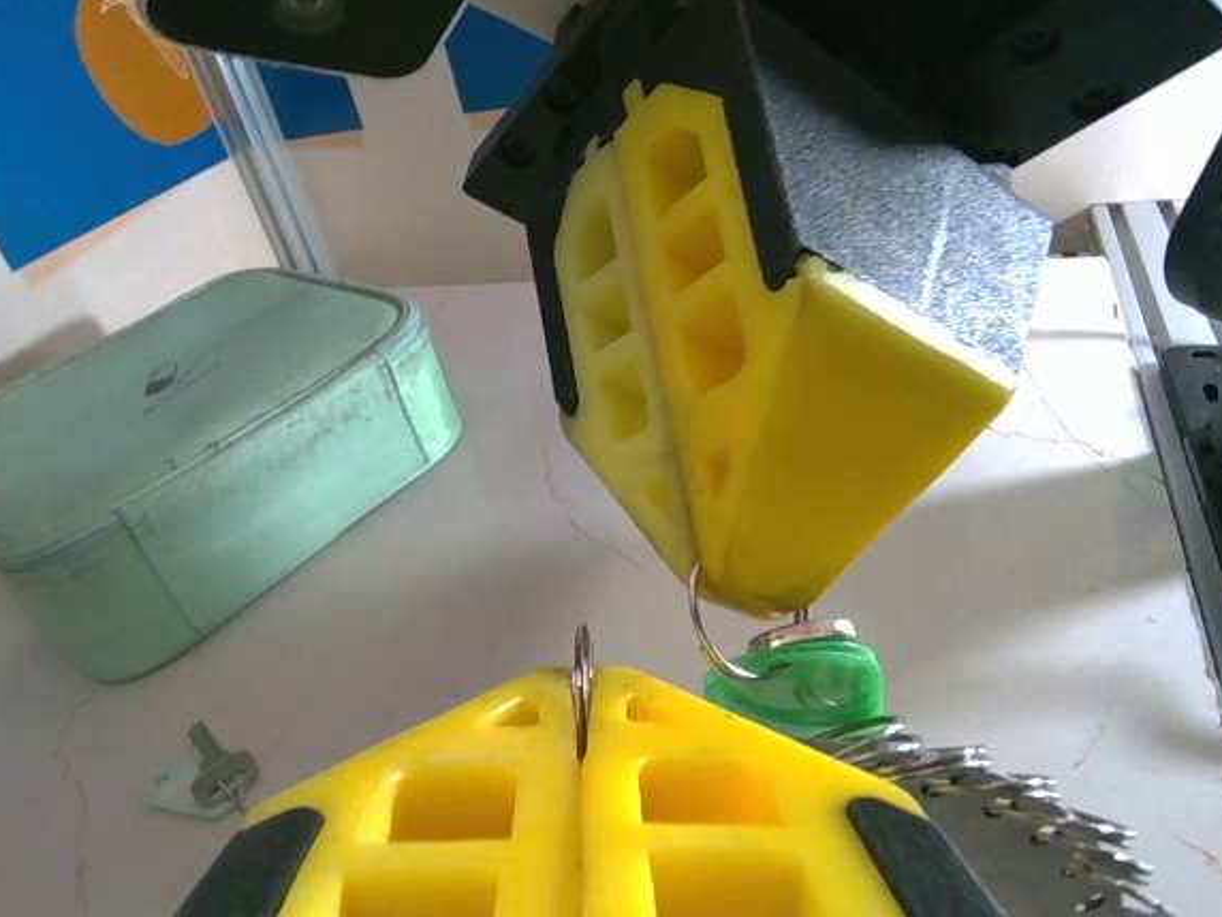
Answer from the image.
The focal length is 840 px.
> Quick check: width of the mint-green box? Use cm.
24.1 centimetres
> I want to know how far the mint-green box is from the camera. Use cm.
40.3 centimetres
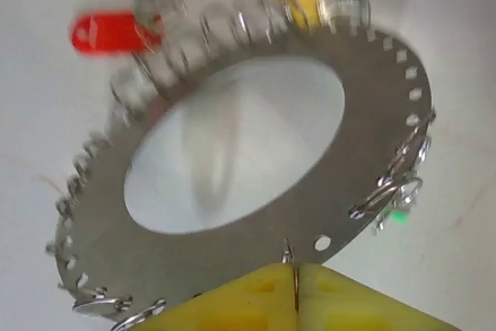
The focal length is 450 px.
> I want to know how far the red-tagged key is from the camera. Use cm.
22.0 centimetres
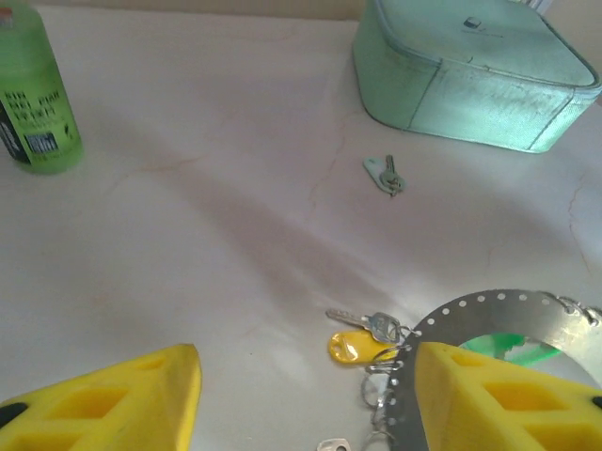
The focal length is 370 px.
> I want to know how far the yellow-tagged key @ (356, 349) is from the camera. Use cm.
24.7 centimetres
